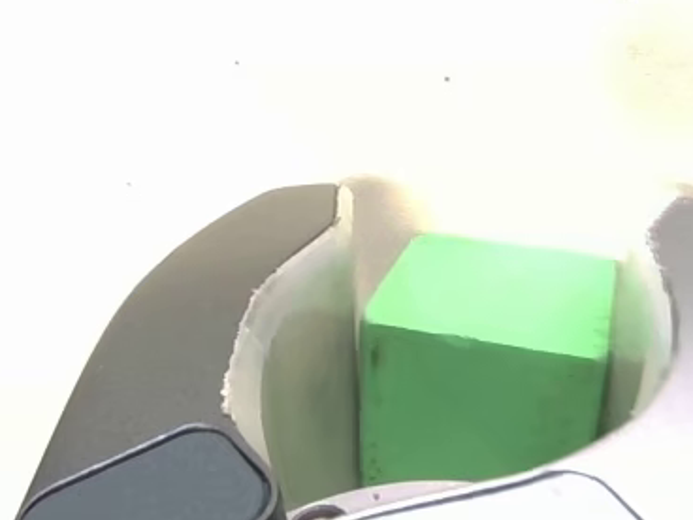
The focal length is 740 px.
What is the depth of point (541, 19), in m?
0.125
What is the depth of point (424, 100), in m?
0.139
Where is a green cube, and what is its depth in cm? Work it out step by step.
Position in the image: (484, 336)
Opposite edges: (360, 359), (607, 359)
Span in the image = 607 - 360 = 247 px
Physical span: about 3.7 cm
Distance from the camera = focal length * physical span / span in the image = 740 * 3.7 / 247 = 11.1 cm
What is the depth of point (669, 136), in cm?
12.6
